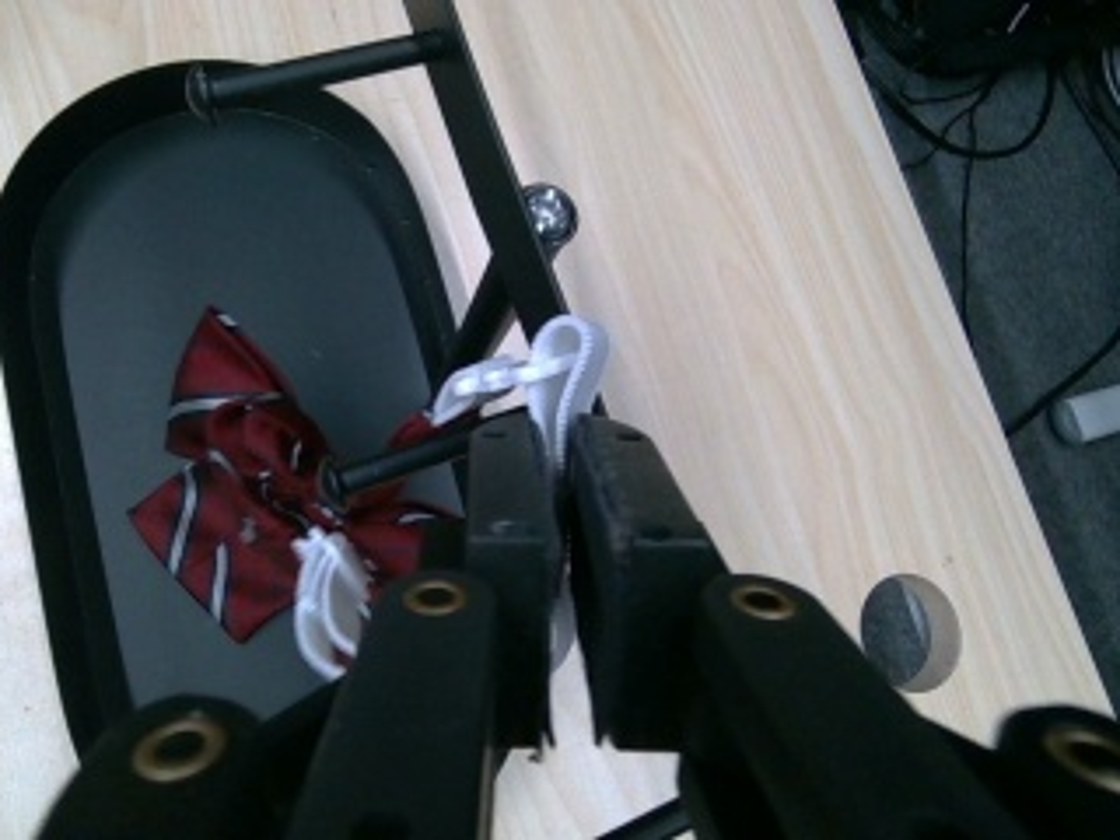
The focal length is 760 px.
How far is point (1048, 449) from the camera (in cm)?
120.5
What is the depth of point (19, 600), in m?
0.267
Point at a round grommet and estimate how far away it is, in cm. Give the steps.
Location: (908, 631)
Opposite edges: (871, 591), (950, 670)
Apparent span = √((950 − 871)² + (670 − 591)²) = 112 px
Physical span ≈ 4.9 cm
Depth = focal length × physical span / apparent span = 760 × 4.9 / 112 = 33.3 cm
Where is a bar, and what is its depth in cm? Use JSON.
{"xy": [474, 120], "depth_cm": 12.3}
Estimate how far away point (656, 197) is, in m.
0.348
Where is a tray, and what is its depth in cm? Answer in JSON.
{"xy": [36, 225], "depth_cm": 28.8}
